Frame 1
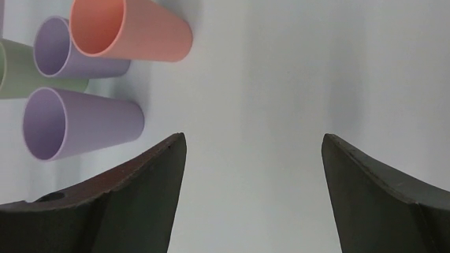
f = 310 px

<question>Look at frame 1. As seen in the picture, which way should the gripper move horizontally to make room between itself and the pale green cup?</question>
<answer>Right.</answer>
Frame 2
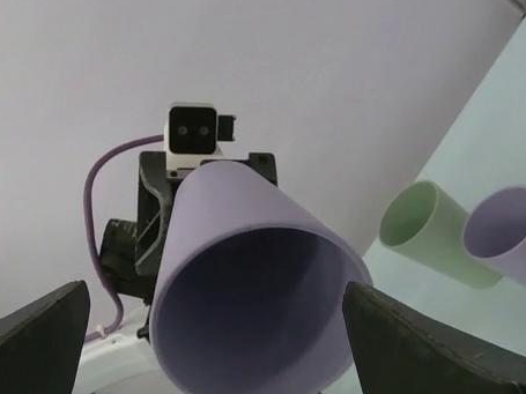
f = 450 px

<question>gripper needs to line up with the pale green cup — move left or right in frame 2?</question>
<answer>Right.</answer>
